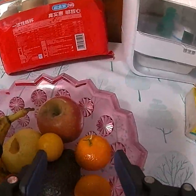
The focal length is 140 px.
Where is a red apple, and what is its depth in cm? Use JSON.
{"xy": [60, 118], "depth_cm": 16.9}
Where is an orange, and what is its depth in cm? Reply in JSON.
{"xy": [92, 190], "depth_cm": 12.7}
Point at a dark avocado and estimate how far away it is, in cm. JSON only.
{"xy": [60, 177], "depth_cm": 14.5}
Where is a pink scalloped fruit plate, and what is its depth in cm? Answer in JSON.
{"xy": [125, 118], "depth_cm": 17.0}
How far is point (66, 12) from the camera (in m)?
0.25
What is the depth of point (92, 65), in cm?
33.8
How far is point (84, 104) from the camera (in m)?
0.21
